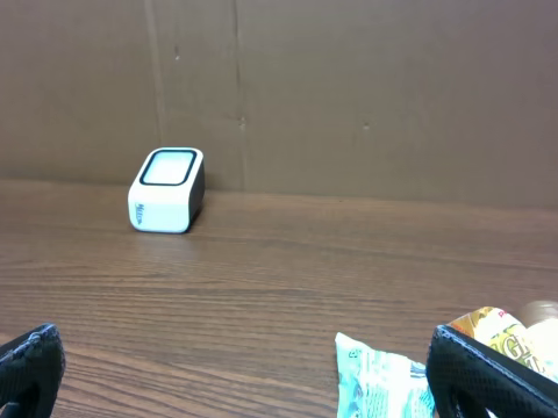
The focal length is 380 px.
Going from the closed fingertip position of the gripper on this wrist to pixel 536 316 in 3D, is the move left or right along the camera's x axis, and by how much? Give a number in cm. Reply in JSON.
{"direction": "right", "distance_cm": 21.3}

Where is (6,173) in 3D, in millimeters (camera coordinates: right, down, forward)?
(-575, -75, 739)

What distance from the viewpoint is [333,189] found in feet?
2.079

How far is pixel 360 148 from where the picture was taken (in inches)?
23.51

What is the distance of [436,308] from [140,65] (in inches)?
21.62

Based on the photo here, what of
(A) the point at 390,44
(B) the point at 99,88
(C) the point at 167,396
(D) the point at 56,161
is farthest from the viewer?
(D) the point at 56,161

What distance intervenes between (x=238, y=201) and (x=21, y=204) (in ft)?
1.236

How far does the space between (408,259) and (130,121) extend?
1.640 ft

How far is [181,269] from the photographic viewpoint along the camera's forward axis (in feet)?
1.446

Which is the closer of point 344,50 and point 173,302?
point 173,302

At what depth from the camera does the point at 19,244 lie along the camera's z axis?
49.1 cm

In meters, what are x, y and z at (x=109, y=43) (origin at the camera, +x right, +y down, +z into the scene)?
(-0.277, -0.272, 0.590)

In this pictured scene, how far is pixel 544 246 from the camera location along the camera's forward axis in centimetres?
49.3

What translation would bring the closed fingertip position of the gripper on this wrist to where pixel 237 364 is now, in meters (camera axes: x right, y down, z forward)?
(-0.026, 0.097, 0.224)

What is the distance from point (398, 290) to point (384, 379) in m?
0.150

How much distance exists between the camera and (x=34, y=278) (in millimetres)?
422

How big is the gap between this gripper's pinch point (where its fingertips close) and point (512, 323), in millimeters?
261

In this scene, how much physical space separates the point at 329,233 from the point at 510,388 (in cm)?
45.2

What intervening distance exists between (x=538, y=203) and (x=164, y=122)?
1.961 feet

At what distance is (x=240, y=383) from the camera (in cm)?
30.0

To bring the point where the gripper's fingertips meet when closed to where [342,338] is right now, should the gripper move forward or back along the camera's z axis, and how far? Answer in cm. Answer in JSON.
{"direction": "forward", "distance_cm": 22.6}

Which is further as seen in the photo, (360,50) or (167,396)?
(360,50)

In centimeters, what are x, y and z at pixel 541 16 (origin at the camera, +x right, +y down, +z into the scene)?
(32.2, -23.8, 49.4)

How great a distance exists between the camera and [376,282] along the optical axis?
42.3cm

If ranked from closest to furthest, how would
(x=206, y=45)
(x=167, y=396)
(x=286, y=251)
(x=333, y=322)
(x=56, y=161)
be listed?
(x=167, y=396), (x=333, y=322), (x=286, y=251), (x=206, y=45), (x=56, y=161)

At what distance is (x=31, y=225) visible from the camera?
1.776 ft

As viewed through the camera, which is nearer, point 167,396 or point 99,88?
point 167,396
